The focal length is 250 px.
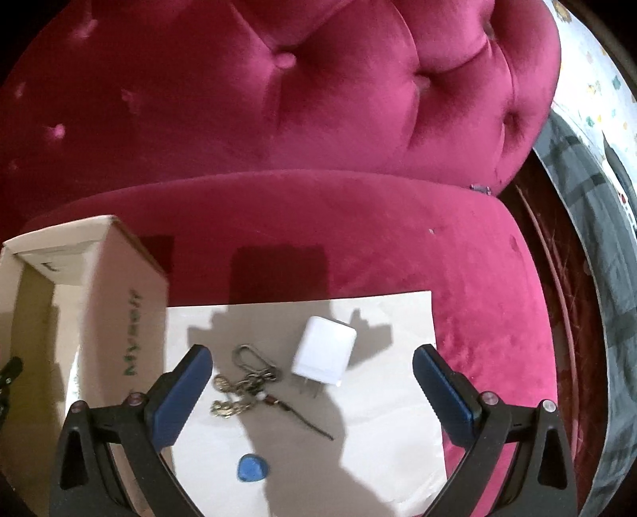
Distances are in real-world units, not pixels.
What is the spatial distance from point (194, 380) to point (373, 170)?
333mm

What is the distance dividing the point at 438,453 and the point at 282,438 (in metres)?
0.164

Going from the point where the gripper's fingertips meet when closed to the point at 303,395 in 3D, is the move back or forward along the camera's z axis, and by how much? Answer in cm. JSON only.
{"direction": "forward", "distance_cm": 6.7}

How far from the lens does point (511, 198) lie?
1.284 ft

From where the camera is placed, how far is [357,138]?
0.917 feet

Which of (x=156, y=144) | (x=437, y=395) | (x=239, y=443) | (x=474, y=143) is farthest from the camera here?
(x=474, y=143)

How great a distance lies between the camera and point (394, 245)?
0.265 metres

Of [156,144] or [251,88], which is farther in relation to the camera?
[156,144]

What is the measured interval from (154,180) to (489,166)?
0.540m

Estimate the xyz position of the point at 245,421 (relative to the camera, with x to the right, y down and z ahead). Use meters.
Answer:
(-0.059, 0.129, 0.182)

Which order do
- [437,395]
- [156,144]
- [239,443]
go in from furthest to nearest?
[156,144] > [239,443] > [437,395]

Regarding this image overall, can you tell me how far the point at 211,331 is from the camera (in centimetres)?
20.7

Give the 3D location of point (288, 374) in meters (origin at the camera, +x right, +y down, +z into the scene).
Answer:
(-0.022, 0.087, 0.201)

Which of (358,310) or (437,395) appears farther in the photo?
(358,310)

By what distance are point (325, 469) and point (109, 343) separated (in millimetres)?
203

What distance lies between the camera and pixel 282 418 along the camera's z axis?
0.187 metres

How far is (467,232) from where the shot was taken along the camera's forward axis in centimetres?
29.2

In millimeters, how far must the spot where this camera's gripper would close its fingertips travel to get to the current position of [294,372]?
69

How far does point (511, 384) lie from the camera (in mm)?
217

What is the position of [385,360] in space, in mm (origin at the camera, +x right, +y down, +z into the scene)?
(67, 80, 213)

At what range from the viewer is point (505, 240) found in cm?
30.0

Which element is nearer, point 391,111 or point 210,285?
point 210,285

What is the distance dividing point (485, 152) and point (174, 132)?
455 mm

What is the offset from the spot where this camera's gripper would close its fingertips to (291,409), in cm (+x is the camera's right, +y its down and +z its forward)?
(-2.0, 8.0, 5.9)

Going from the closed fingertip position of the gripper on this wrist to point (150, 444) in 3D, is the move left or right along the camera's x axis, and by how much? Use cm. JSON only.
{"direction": "left", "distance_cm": 4.7}

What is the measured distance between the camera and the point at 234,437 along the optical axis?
175 mm

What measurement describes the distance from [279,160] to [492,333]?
352 mm
